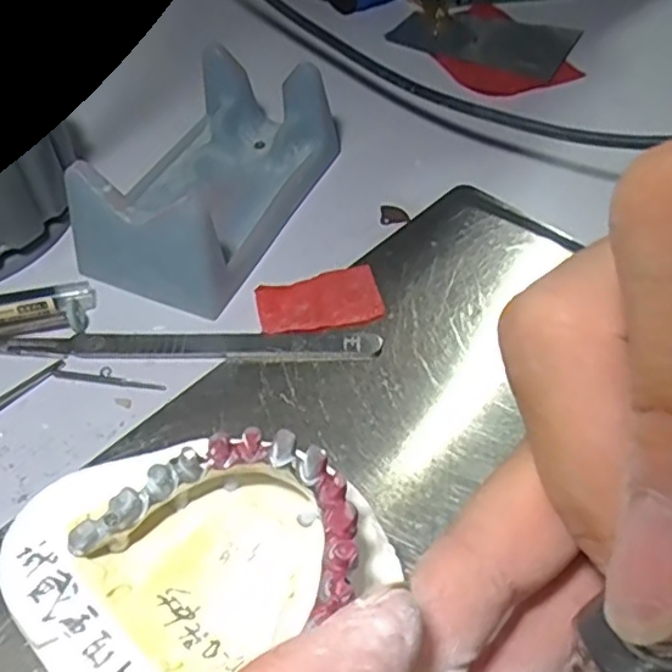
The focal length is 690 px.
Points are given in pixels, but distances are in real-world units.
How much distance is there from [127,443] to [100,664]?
3.70 inches

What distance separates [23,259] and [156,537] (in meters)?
0.16

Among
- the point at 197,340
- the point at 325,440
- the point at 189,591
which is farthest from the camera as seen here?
the point at 197,340

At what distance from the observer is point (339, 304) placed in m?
0.24

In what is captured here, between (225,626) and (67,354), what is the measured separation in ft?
0.43

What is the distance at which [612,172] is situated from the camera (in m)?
0.29

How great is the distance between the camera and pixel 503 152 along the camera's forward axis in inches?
11.93

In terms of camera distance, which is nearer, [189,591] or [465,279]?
[189,591]

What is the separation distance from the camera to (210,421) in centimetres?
21.4

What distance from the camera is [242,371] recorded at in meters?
0.23

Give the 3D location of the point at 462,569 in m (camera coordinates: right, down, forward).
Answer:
(0.018, 0.034, 0.101)

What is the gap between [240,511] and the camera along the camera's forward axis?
0.478 ft

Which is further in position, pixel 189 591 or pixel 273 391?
pixel 273 391

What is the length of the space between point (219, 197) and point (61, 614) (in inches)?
7.04

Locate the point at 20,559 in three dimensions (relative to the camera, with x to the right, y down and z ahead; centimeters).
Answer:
(-6.2, 4.4, 13.5)

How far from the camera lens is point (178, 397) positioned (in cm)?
22.3

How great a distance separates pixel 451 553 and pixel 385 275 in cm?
16.1

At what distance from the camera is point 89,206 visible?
0.23 m

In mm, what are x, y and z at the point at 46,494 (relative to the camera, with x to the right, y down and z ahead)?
(-61, 34, 146)

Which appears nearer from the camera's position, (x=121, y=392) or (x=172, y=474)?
(x=172, y=474)

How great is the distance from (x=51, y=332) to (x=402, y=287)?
0.406 ft

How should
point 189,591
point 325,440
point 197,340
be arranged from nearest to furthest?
point 189,591
point 325,440
point 197,340

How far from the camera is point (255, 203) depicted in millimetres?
271
